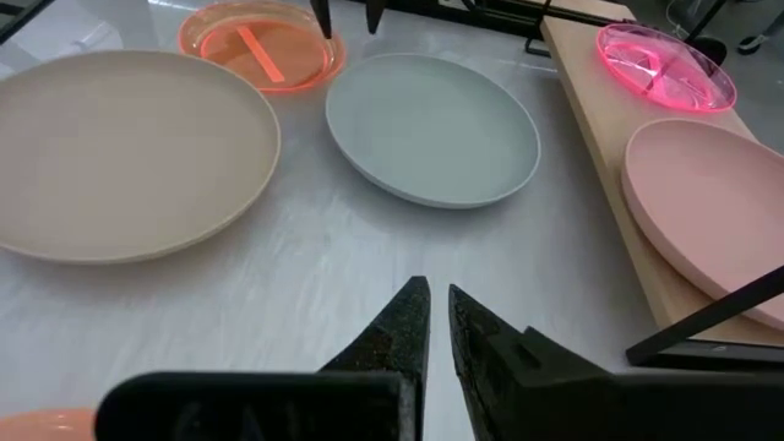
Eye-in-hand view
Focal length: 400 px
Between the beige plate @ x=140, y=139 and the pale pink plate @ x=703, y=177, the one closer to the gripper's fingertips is the beige plate.
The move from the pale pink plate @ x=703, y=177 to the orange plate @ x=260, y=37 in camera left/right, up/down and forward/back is 398 mm left, 150 mm up and 69 mm forward.
